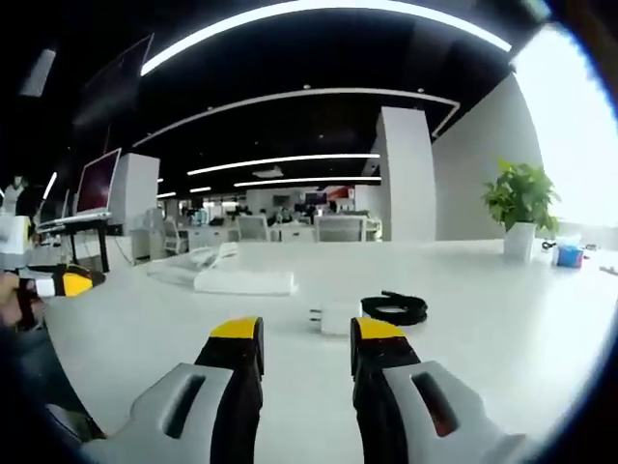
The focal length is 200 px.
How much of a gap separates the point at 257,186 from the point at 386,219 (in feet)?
10.59

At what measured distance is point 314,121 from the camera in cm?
329.8

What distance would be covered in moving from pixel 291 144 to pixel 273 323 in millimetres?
4372

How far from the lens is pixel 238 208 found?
4765 millimetres

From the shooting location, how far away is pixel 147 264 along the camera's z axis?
0.54 meters

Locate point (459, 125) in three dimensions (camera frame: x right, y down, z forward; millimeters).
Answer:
(2430, -1701, 2268)

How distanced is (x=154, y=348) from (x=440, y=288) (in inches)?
19.13

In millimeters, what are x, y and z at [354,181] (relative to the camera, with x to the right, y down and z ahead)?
(1145, -1211, 4755)

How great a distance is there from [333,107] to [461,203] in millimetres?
2559

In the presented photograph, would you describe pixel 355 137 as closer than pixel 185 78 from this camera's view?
No

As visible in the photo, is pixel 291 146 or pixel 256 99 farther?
pixel 291 146

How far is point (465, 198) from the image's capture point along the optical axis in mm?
2398

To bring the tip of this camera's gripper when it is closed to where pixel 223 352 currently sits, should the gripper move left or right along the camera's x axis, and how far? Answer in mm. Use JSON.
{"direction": "left", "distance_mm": 46}

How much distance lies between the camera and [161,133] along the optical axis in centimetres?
307.3

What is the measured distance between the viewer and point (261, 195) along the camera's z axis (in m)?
4.80

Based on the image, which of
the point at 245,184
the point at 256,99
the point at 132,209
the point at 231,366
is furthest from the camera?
the point at 245,184

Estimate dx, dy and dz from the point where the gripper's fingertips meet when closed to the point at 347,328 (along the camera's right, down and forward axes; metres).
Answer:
(0.035, 0.057, 0.089)

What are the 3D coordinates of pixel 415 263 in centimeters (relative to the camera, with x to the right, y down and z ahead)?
(32.8, 9.7, 55.3)

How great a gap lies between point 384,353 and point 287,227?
2622mm

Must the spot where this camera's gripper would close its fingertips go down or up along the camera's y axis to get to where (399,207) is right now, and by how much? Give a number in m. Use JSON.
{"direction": "up", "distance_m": 0.394}

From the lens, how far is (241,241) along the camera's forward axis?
261.4 centimetres

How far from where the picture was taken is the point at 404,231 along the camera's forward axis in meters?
2.66

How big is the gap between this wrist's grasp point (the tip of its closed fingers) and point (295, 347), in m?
0.11

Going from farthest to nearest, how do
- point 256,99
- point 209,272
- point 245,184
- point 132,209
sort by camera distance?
1. point 245,184
2. point 132,209
3. point 256,99
4. point 209,272

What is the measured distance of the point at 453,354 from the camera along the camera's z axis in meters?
0.15

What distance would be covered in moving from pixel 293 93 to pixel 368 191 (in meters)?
2.97

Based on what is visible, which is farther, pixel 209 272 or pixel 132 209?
pixel 132 209
